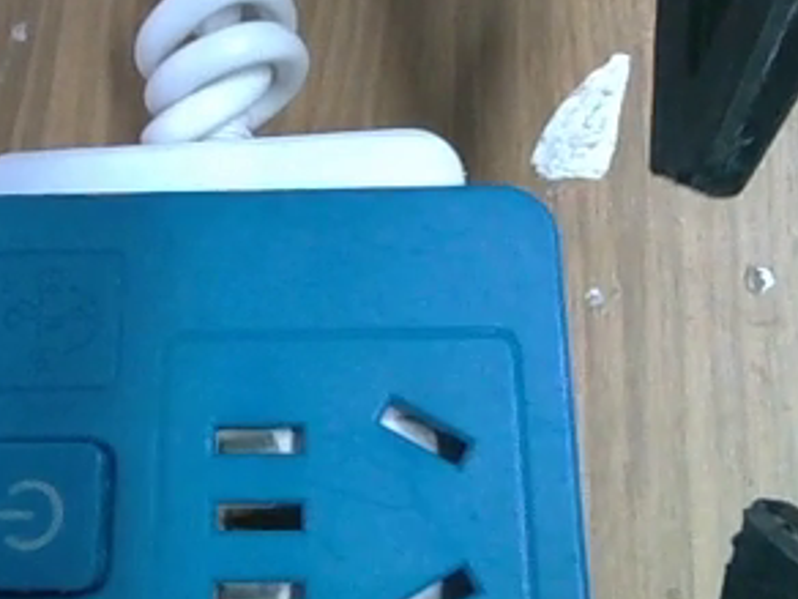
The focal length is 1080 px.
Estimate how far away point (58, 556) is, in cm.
8.8
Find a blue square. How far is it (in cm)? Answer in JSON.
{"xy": [36, 496], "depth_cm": 9.0}
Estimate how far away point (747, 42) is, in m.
0.117
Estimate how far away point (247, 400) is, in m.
0.093
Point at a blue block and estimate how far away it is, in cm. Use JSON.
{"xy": [241, 523], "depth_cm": 9.0}
